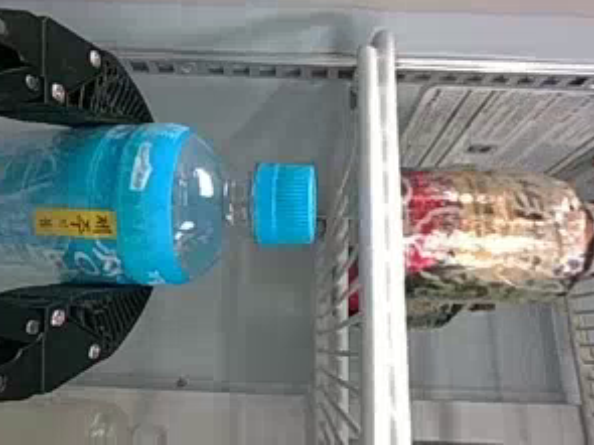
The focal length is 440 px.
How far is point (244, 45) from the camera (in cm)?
22.4
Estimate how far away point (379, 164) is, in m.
0.167
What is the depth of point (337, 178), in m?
0.384
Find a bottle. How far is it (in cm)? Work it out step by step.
Pixel: (105, 204)
Opposite edges: (121, 125), (121, 282)
Size in the image = 282 − 125 = 157 px
Real size ≈ 5.8 cm
Distance = focal length × real size ÷ size in the image = 440 × 5.8 ÷ 157 = 16.3 cm
